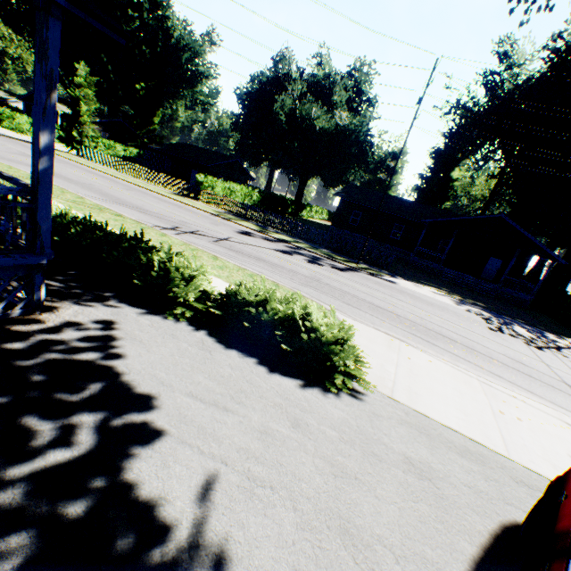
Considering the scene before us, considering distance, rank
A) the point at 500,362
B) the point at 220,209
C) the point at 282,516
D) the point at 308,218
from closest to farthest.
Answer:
1. the point at 282,516
2. the point at 500,362
3. the point at 220,209
4. the point at 308,218

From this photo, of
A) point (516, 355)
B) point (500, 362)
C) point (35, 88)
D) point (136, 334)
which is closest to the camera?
point (35, 88)

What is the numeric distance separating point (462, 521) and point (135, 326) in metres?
5.79

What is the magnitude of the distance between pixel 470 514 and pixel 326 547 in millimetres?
2214

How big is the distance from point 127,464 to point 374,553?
8.99 ft

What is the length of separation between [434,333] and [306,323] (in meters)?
6.83

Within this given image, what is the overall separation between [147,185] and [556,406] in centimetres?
2959

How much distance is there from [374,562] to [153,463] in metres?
2.49

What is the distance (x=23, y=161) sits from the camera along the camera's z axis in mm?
18406

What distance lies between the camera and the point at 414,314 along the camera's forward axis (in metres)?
12.0

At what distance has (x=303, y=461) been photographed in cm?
372

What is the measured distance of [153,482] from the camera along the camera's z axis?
2.95m

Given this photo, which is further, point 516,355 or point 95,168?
point 95,168

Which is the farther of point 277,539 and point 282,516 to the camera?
point 282,516

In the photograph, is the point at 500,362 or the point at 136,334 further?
the point at 500,362

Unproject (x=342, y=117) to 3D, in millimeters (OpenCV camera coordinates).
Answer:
(7547, -22403, 38031)

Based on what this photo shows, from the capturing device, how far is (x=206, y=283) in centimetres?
641

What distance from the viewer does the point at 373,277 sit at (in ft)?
56.3

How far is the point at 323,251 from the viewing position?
20.3m

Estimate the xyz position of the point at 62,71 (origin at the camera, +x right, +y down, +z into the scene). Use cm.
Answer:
(-3574, -3417, 4566)

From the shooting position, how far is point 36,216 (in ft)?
14.3

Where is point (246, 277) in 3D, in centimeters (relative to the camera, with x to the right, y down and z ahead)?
(-131, -26, 967)

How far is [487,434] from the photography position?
5.46 m
